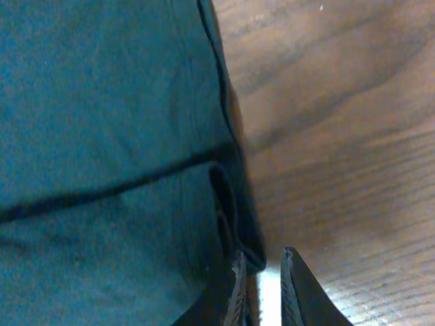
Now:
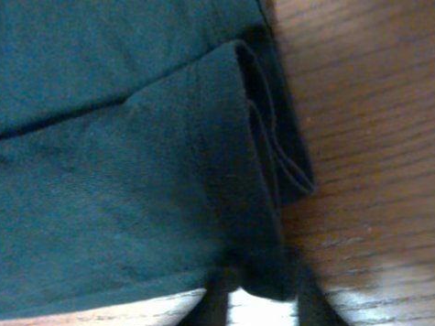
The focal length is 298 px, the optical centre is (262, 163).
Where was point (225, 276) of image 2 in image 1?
on the gripper
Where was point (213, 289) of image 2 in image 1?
on the gripper
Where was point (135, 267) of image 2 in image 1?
out of view
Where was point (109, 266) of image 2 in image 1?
out of view
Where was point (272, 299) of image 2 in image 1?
out of view
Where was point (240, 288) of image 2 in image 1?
out of view
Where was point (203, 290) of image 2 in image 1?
on the gripper
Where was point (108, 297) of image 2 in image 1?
out of view
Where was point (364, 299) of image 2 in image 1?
out of view
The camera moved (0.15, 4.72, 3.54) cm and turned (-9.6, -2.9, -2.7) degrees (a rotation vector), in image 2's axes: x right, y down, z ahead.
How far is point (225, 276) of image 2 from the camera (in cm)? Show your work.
Match in image 1: it moves with the camera, so can't triangulate
Depth: about 8.2 cm
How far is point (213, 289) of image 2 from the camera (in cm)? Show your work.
Match in image 1: it moves with the camera, so can't triangulate
Depth: about 6.7 cm
